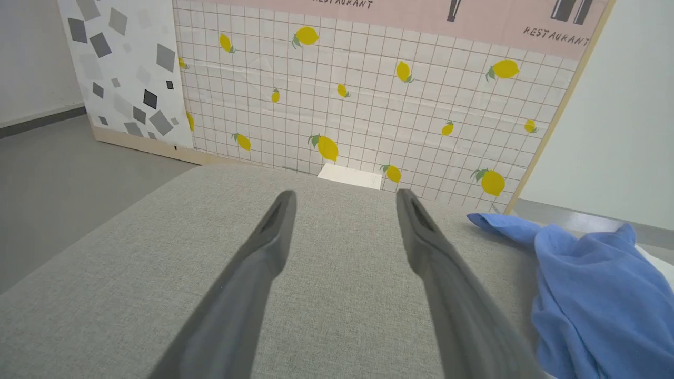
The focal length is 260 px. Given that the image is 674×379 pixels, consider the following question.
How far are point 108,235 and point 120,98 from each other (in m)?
1.076

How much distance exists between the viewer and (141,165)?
1123mm

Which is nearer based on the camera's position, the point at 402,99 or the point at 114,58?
the point at 402,99

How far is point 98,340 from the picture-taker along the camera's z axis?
0.191 m

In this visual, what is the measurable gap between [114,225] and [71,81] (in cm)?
168.8

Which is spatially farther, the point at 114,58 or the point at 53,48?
the point at 53,48

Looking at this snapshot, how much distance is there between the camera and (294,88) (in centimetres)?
88.5

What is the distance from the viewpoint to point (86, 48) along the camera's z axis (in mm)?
973

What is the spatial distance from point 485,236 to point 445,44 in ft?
1.994

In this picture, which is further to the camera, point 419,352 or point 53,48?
point 53,48

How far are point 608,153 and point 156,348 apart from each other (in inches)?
54.49

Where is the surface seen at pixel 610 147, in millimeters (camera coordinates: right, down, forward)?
(1017, -120, 903)

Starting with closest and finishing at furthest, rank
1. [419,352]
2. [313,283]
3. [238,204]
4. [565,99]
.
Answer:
[419,352]
[313,283]
[238,204]
[565,99]

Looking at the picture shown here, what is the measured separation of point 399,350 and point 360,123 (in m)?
0.762

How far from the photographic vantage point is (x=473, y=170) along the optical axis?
2.881ft

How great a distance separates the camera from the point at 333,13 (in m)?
0.755

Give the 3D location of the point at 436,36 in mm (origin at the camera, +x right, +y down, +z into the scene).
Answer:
(290, -410, 727)

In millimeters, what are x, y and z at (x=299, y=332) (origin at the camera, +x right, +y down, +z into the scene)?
(-29, 127, 213)

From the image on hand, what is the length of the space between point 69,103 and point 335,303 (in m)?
1.959

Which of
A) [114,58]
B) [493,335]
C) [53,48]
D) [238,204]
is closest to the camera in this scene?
[493,335]

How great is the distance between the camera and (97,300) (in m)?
0.219

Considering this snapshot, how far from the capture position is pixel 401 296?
253mm

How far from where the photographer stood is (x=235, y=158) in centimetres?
108.1
